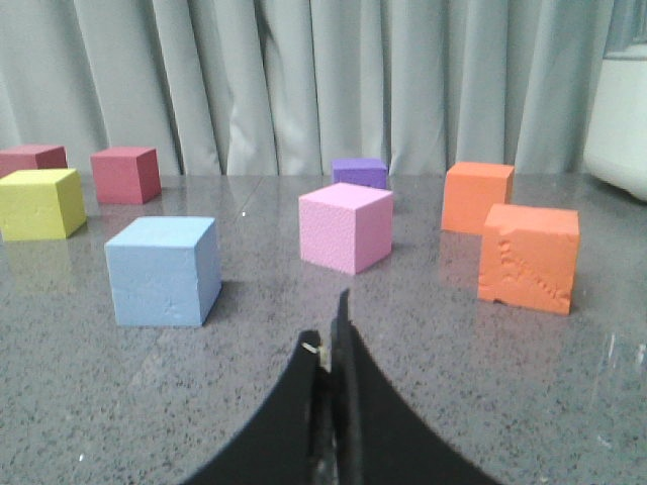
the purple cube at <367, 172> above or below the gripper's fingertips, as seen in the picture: above
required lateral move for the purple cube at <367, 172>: right
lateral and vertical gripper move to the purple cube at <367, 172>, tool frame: right 45 mm, then down 60 mm
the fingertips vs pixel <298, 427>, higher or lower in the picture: higher
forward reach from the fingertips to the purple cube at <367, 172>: 435 mm
